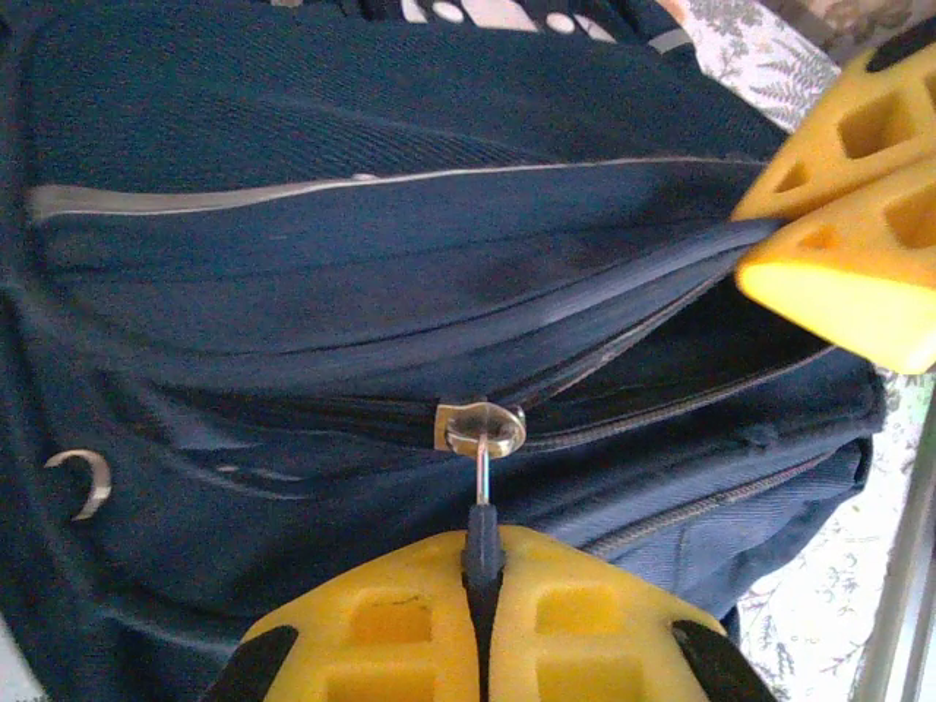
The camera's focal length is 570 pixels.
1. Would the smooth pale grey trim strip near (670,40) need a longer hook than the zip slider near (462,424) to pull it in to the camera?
yes
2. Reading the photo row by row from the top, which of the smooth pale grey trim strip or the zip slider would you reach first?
the smooth pale grey trim strip
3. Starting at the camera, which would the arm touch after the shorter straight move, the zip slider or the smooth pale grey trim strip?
the zip slider
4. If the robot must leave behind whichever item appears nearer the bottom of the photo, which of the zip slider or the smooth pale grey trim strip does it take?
the smooth pale grey trim strip
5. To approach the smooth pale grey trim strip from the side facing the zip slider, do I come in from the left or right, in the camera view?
left
